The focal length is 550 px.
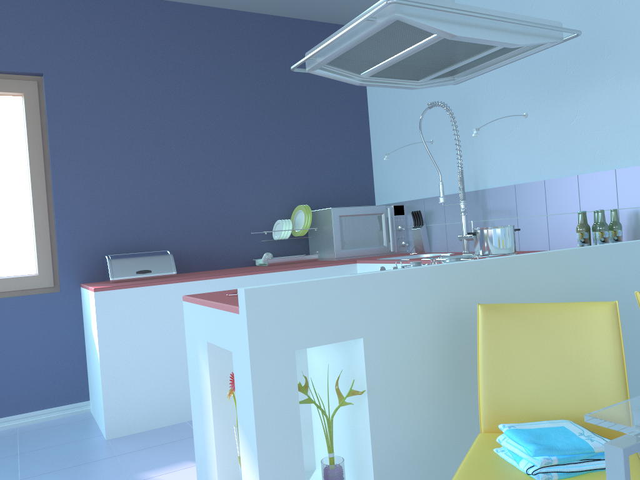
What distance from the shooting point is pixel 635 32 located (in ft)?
8.06

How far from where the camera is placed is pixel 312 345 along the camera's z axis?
1.50m

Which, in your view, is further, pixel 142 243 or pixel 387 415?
pixel 142 243

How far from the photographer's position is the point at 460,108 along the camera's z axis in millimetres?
3425

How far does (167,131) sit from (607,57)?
2.50 metres

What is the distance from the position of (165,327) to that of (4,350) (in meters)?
0.96

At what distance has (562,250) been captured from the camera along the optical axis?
2003 mm

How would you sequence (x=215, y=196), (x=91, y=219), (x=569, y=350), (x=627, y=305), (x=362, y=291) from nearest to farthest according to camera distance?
(x=569, y=350) < (x=362, y=291) < (x=627, y=305) < (x=91, y=219) < (x=215, y=196)

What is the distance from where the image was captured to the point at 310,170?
13.2ft

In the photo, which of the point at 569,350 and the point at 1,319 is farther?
the point at 1,319

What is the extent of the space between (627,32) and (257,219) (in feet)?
7.78

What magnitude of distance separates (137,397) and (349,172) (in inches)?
87.3

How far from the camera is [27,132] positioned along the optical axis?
10.4ft

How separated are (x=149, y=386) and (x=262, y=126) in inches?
74.6

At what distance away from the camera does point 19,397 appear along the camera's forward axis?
3076 millimetres

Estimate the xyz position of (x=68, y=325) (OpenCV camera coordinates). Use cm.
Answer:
(-146, 49, 321)

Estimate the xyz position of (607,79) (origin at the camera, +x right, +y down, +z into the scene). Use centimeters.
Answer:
(134, -75, 258)

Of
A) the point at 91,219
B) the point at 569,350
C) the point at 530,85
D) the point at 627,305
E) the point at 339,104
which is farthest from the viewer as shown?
the point at 339,104

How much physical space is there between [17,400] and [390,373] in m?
2.43

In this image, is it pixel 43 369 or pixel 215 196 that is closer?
pixel 43 369

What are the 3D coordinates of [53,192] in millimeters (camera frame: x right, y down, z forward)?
(-1535, -272, 3193)

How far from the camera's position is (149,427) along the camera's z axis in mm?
2829

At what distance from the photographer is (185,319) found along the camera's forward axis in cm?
192
